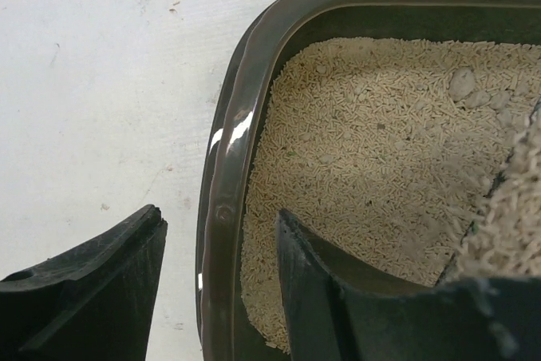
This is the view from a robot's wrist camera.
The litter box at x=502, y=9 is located 15.6 centimetres from the end effector's fingertips.
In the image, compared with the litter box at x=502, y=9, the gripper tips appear lower.
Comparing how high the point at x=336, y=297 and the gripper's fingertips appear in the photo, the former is lower.
